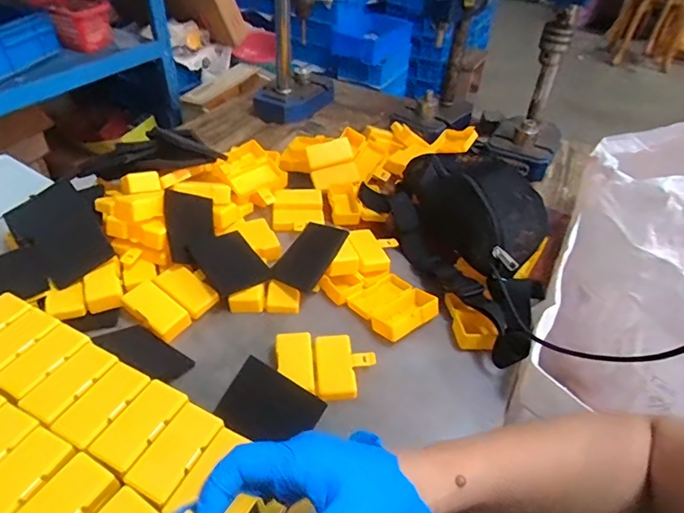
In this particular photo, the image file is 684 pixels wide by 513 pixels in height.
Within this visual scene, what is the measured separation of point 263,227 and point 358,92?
0.561m

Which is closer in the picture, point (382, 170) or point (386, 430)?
point (386, 430)

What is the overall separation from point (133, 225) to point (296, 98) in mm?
604

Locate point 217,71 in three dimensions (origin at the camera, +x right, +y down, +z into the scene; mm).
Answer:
(-452, -672, 1734)

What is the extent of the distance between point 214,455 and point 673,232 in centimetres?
62.5

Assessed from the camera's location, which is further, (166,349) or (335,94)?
(335,94)

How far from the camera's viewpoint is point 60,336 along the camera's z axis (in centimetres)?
47.9

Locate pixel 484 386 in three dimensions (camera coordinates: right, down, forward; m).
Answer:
(0.162, 0.148, 0.546)

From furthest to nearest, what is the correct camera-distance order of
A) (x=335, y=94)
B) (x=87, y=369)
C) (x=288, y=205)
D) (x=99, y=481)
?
(x=335, y=94)
(x=288, y=205)
(x=87, y=369)
(x=99, y=481)

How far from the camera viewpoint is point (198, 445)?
0.404 metres

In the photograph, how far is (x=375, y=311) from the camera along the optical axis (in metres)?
0.608

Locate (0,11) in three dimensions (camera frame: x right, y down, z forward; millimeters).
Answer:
(-993, -712, 1388)

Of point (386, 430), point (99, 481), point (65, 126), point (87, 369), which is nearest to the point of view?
point (99, 481)

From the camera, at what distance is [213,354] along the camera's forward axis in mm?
562

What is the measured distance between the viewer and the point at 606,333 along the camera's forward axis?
0.723 meters

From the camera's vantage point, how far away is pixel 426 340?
58.2cm

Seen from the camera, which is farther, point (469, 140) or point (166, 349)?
point (469, 140)

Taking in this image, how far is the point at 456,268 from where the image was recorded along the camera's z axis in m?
0.651

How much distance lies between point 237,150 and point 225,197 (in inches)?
4.43

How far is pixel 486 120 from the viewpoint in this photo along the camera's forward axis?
1019mm

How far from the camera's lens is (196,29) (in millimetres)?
1626

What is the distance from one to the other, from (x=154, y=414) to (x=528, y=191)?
57.2cm

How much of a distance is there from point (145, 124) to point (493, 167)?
1446 millimetres
